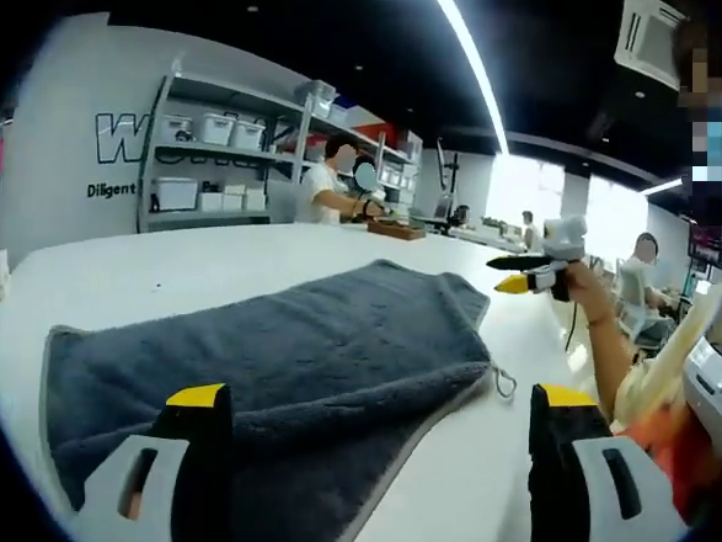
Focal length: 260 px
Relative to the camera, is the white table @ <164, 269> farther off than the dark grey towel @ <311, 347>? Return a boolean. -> true
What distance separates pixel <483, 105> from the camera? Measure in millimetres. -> 3224 mm.
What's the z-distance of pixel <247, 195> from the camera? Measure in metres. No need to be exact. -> The camera is 2.38 m from pixel <247, 195>.
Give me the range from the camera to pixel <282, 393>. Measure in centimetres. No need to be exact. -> Estimated at 19 cm.
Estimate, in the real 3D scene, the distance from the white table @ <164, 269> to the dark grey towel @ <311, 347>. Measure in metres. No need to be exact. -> Best guess: 0.39 m.
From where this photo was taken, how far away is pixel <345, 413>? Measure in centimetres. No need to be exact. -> Depth: 15 cm.
